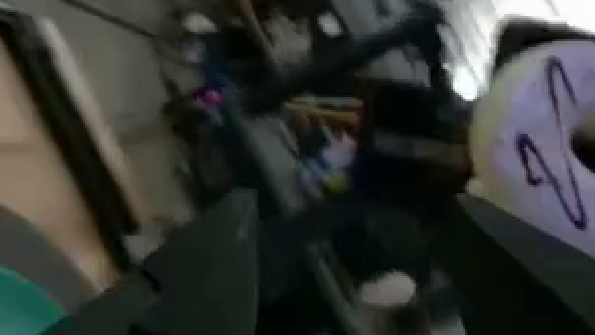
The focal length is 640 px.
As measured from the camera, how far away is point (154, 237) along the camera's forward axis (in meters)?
0.786

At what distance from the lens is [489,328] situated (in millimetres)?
93

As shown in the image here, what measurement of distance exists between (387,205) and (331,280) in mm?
775

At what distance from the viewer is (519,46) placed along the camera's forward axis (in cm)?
32.5

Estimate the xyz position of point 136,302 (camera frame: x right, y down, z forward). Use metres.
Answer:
(-0.017, 0.014, 0.068)

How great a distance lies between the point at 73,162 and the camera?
2.338 feet

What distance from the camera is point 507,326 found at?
8.7cm

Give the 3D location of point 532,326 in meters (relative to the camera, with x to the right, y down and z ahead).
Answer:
(0.029, 0.020, 0.080)

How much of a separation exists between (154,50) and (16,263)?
370.9 cm

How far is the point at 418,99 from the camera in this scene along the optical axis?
11.88 inches

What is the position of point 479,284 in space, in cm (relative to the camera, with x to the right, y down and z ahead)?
(2.7, 1.7, 9.5)

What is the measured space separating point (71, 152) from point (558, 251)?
2.266 feet

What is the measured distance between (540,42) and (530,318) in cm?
27.0

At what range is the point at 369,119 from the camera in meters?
0.299

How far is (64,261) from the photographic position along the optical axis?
0.605m

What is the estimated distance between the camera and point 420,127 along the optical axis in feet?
1.011

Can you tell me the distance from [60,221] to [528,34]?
0.481 meters
